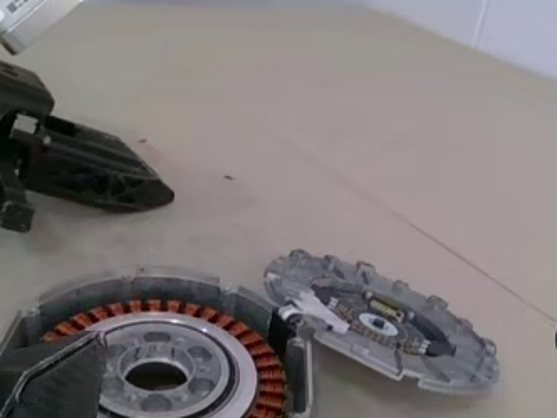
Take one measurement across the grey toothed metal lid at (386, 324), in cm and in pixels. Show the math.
Real size ≈ 8.9 cm
Edge pixels: (269, 267), (497, 378)
Apparent size = √((497 − 269)² + (378 − 267)²) = 254 px
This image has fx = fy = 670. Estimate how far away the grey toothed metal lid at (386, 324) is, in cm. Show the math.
Distance = focal length × real size ÷ apparent size = 670 × 8.9 ÷ 254 = 23.5 cm
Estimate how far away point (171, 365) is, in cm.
19.3
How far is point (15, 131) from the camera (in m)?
0.272
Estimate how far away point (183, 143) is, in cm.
39.2
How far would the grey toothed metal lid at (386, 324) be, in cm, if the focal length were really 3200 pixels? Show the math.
Distance = focal length × real size ÷ apparent size = 3200 × 8.9 ÷ 254 = 112.1 cm
